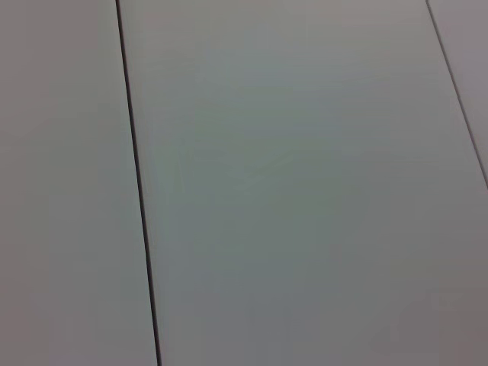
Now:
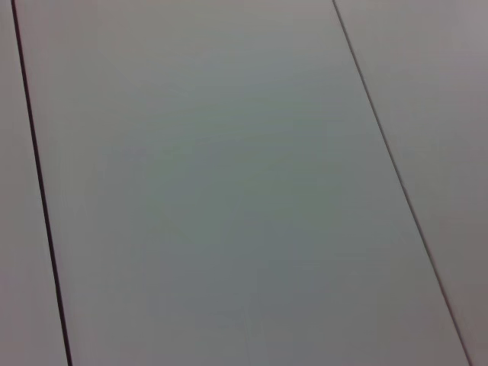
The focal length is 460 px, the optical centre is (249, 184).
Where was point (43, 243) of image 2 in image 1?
[136, 215]
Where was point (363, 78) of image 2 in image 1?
[452, 70]
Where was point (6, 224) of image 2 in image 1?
[104, 194]
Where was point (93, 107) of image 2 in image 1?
[185, 87]
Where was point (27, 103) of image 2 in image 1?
[125, 79]
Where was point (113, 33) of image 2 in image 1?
[207, 14]
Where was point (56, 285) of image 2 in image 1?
[147, 256]
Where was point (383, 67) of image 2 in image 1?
[473, 61]
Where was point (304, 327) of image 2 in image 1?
[381, 321]
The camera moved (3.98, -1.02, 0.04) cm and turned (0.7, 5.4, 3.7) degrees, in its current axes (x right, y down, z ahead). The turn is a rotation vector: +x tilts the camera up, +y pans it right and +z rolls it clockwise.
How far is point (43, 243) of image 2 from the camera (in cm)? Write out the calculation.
Match in image 1: (136, 215)
Lens distortion: small
Without the rotation = (136, 215) rotated by (-0.7, -5.4, -3.7) degrees = (91, 230)
Shift in x = 91 - 43 = 48 px
Pixels from centre = 91 - 249 = -158 px
Depth = (focal length * move right - pixels from centre * move ahead) / shift = (460 * 3.98 - (-158) * 0.04) / 48 = (1830.8 - (-6.32)) / 48 = 1837.12 / 48 = 38.3 cm
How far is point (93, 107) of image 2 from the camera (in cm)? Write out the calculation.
Match in image 1: (185, 87)
Lens distortion: small
Without the rotation = (185, 87) rotated by (-0.7, -5.4, -3.7) degrees = (134, 97)
Shift in x = 134 - 93 = 41 px
Pixels from centre = 134 - 249 = -115 px
Depth = (focal length * move right - pixels from centre * move ahead) / shift = (460 * 3.98 - (-115) * 0.04) / 41 = (1830.8 - (-4.6)) / 41 = 1835.4 / 41 = 44.8 cm
